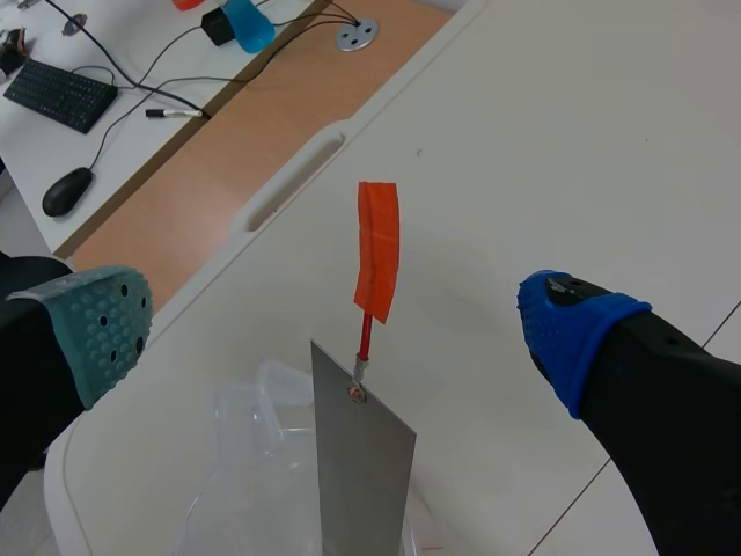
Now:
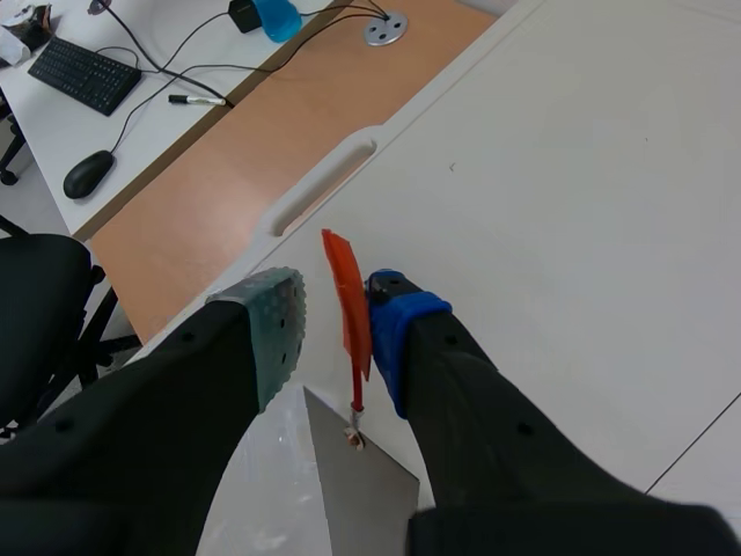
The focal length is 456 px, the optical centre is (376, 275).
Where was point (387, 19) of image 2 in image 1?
[358, 24]
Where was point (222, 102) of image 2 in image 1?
[199, 114]
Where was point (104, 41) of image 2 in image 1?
[79, 60]
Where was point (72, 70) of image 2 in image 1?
[48, 90]
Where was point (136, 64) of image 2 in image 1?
[111, 81]
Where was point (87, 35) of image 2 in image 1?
[62, 56]
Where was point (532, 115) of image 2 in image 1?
[492, 100]
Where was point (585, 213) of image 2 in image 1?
[546, 189]
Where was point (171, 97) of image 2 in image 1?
[148, 112]
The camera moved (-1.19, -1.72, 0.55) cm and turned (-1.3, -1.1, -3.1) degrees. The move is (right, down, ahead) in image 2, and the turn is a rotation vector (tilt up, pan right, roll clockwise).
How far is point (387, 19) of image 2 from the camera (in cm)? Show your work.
In image 1: (358, 24)
Lens distortion: small
With the camera's turn undone = (358, 24) rotated by (1.3, 1.1, 3.1) degrees = (381, 10)
Shift in y = 10 - 19 = -9 px, too small to triangulate
Depth ~ 75.4 cm
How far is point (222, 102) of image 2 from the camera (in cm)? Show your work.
In image 1: (199, 114)
Lens distortion: small
With the camera's turn undone = (199, 114) rotated by (1.3, 1.1, 3.1) degrees = (217, 94)
Shift in y = 94 - 102 = -8 px, too small to triangulate
Depth ~ 78.6 cm
